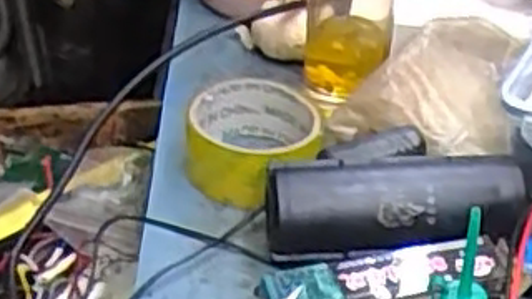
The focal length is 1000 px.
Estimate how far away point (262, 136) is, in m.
0.61
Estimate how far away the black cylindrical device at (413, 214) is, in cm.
58.2
